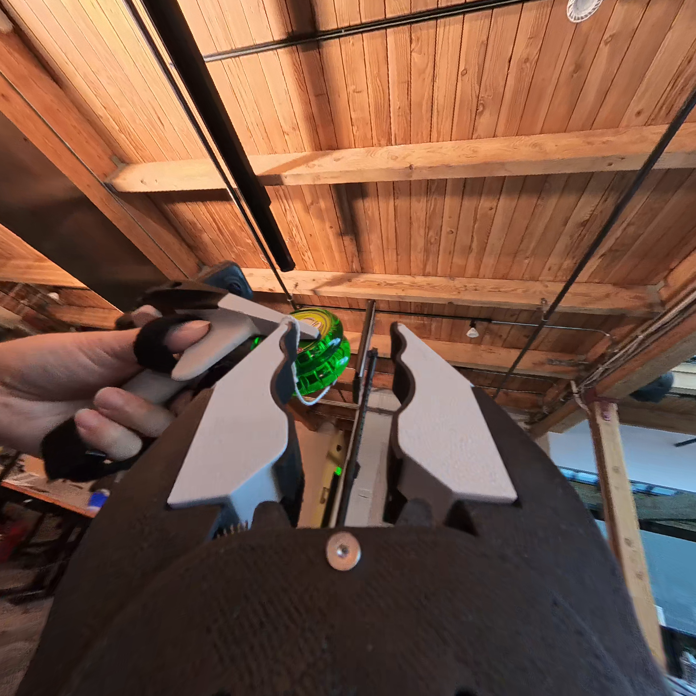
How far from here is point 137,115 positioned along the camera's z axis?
223.2 centimetres

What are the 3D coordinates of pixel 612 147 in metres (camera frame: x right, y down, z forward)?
(1.428, -1.085, 1.579)

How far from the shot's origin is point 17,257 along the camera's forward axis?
4561mm

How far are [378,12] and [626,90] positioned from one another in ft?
4.423

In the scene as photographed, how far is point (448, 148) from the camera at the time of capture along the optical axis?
1859mm

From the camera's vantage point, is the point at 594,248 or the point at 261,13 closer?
the point at 261,13

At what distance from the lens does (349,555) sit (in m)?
0.052

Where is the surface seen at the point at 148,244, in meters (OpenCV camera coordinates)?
(-2.030, -1.047, 2.965)

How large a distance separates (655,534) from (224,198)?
6.230 m

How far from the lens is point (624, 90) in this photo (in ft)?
5.005

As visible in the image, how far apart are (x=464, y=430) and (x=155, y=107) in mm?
3088

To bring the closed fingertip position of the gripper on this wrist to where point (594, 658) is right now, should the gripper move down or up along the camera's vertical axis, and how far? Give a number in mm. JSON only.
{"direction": "down", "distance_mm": 55}

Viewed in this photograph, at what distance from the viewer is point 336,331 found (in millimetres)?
167

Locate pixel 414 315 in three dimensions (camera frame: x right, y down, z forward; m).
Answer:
(0.826, -0.396, 3.608)

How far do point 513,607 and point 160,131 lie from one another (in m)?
3.217

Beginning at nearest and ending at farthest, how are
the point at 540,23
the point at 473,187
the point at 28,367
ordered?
1. the point at 28,367
2. the point at 540,23
3. the point at 473,187

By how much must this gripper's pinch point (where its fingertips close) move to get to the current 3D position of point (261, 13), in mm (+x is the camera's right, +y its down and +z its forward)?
(-471, -1804, 1435)

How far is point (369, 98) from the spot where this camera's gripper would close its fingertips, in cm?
225.1

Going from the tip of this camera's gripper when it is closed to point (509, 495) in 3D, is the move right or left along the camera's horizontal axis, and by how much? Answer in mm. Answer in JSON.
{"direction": "right", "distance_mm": 36}

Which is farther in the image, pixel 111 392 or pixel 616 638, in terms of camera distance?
pixel 111 392

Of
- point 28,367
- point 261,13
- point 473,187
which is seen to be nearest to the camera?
point 28,367

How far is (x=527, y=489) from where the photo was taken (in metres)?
0.064

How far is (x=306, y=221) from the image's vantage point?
8.968 feet

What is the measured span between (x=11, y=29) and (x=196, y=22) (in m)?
1.387

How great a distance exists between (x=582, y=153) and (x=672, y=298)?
1.594 m

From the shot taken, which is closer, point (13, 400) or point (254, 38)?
point (13, 400)

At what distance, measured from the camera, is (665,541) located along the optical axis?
11.670 ft
